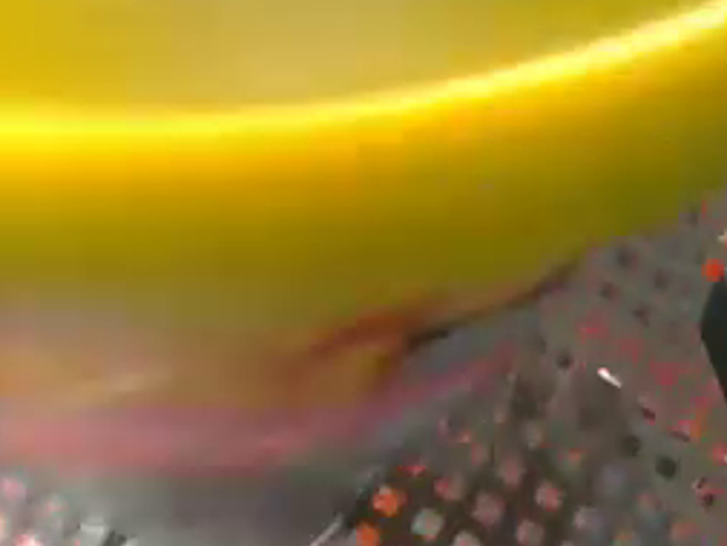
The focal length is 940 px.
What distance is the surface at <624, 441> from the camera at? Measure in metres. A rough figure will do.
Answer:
0.24 m
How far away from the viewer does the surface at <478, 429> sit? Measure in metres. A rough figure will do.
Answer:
0.23 m
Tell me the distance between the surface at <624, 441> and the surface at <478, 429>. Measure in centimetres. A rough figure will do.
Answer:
4 cm
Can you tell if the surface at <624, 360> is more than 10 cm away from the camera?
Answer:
yes
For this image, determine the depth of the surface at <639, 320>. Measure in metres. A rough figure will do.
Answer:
0.25 m
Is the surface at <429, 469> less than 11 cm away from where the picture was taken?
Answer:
no
